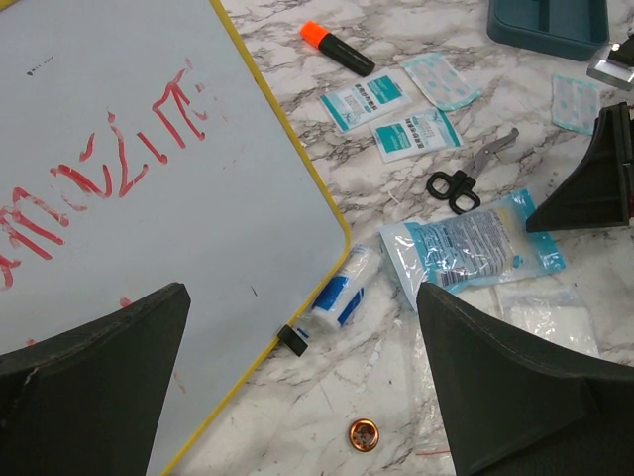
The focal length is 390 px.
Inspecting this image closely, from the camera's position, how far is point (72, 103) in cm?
19.9

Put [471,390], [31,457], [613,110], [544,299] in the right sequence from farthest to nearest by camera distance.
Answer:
1. [544,299]
2. [613,110]
3. [471,390]
4. [31,457]

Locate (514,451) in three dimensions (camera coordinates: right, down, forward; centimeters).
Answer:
(3.9, 4.2, 7.7)

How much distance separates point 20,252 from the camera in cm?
19.9

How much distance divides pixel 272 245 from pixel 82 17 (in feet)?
0.60

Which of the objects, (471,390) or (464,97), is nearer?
(471,390)

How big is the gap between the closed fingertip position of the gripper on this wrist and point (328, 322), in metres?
0.20

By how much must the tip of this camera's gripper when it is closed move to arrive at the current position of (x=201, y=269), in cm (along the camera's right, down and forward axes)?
(-7.6, 0.0, 12.1)

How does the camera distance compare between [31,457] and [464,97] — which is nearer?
[31,457]

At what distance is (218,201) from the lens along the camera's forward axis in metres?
0.27

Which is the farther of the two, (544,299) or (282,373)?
(544,299)

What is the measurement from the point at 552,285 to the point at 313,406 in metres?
0.27

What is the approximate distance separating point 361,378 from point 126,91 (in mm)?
288

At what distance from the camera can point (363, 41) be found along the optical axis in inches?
20.09

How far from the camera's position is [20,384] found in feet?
0.22

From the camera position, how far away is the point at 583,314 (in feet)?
1.22

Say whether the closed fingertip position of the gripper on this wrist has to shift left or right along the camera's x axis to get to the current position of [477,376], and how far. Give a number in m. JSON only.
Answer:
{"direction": "right", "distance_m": 0.045}

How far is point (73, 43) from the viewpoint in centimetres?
19.3

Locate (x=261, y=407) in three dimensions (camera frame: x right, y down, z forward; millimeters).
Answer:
(-52, 143, 338)

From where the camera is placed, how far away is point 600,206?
340 mm

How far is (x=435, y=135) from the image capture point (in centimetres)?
45.7

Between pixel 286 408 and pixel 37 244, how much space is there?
0.23m

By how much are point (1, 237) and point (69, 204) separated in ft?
0.11

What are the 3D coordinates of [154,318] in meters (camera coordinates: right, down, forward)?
(-0.051, 0.023, 0.120)

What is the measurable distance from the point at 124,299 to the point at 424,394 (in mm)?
263

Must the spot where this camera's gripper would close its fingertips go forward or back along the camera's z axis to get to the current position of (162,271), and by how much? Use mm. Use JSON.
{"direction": "forward", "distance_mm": 103}

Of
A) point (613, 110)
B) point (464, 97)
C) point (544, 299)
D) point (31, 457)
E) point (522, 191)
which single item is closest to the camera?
point (31, 457)
